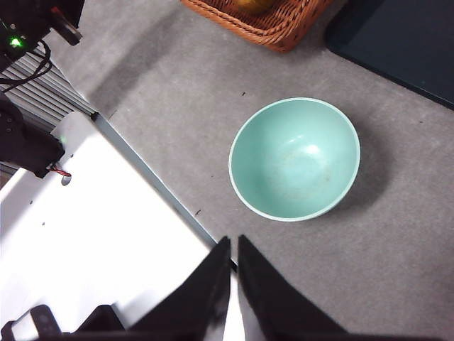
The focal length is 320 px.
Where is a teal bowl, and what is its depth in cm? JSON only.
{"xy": [294, 159], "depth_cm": 34.3}
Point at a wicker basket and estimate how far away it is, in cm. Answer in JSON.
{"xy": [278, 28], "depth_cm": 33.5}
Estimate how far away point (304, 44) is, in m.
0.389
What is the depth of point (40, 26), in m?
0.341
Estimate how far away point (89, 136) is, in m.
0.480
